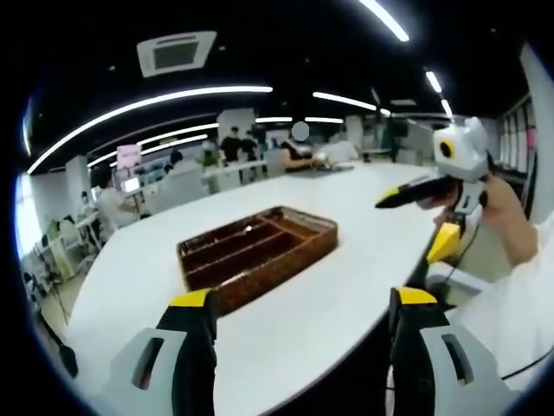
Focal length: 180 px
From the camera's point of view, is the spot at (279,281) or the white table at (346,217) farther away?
white table at (346,217)

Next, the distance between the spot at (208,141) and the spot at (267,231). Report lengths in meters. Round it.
4.4

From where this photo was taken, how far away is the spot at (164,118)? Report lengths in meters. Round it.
3.2

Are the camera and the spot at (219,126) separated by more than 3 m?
yes

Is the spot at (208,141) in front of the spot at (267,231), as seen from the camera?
no

